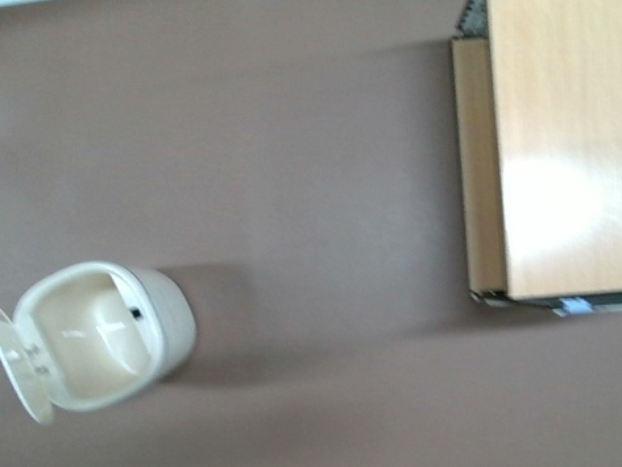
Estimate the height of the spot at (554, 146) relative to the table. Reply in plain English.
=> Relative to the table, the height of the spot at (554, 146) is 16.0 cm.
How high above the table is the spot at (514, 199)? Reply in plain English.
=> Relative to the table, the height of the spot at (514, 199) is 16.0 cm.
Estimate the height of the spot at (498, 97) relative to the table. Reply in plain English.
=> Relative to the table, the height of the spot at (498, 97) is 15.9 cm.
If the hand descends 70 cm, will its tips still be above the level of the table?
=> nope
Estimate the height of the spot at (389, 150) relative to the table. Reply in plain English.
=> The spot at (389, 150) is 0.0 cm above the table.
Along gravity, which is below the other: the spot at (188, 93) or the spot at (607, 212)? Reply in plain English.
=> The one that's lower is the spot at (188, 93).
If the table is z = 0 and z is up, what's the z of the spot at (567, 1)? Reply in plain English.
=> Relative to the table, the height of the spot at (567, 1) is 15.8 cm.
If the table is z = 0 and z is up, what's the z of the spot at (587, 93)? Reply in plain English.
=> The spot at (587, 93) is 15.9 cm above the table.
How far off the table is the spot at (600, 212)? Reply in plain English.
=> Measured up from the table, the spot at (600, 212) is at 16.0 cm.
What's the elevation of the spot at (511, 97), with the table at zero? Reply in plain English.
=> Relative to the table, the height of the spot at (511, 97) is 15.9 cm.
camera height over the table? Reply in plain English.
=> The camera is 60.7 cm above the table.
